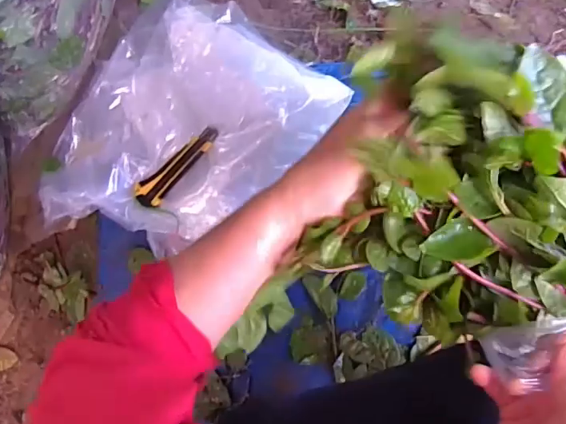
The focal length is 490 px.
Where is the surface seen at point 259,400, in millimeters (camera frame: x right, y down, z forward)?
(-43, 286, 713)

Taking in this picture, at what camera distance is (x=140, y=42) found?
0.680m

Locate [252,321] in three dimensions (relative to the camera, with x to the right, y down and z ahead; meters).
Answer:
(-0.025, 0.086, 0.380)

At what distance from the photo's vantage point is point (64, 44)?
600mm

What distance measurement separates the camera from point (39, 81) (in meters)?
0.649

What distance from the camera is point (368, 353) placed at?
2.335 ft

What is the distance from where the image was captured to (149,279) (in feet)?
1.068

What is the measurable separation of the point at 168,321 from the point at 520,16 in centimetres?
86.0

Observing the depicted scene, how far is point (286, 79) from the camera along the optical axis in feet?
2.054

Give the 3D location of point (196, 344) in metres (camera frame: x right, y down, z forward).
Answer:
(-0.060, 0.089, 0.320)

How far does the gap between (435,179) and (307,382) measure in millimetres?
498

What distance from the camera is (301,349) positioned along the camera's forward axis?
719 mm

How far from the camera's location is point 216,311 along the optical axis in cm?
34.1

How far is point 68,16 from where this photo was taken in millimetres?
567
